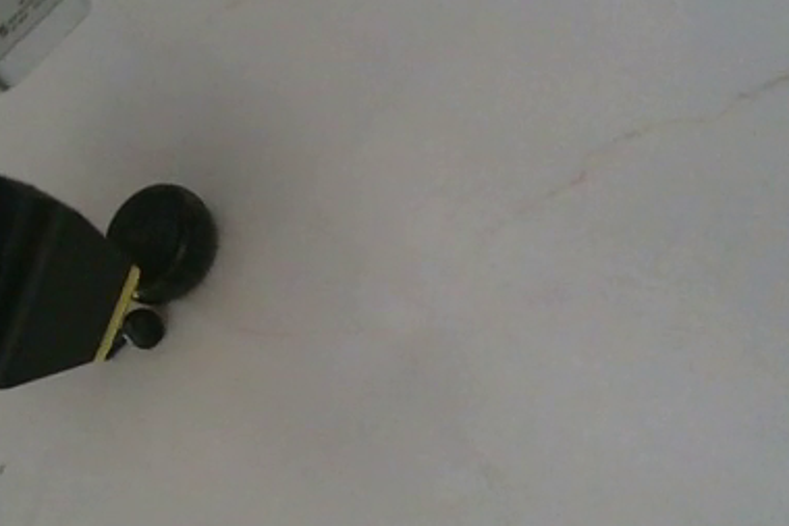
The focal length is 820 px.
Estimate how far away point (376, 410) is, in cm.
27.4
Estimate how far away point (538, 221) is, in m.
0.26
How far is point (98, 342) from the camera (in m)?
0.27
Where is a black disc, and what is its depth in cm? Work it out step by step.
Location: (165, 229)
Edge pixels: (143, 189), (189, 289)
Size in pixels = √((189 - 143)² + (289 - 189)²) = 110 px
Real size ≈ 4.6 cm
Depth = focal length × real size / size in pixels = 820 × 4.6 / 110 = 34.3 cm
